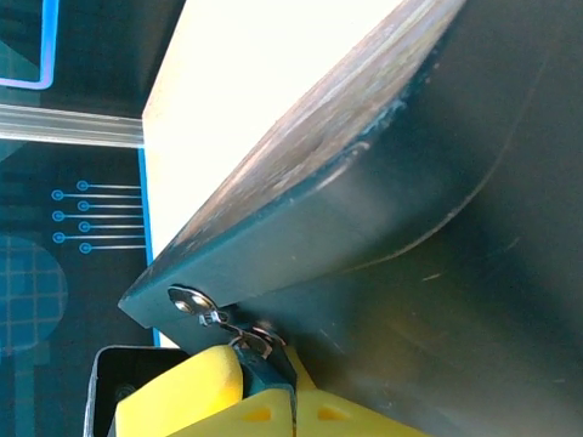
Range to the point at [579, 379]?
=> 7.0 cm.
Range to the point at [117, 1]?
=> 60.3 cm.
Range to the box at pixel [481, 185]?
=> 5.7 cm.
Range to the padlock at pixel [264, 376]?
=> 10.3 cm.
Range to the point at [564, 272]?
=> 6.3 cm.
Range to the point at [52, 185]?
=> 77.6 cm.
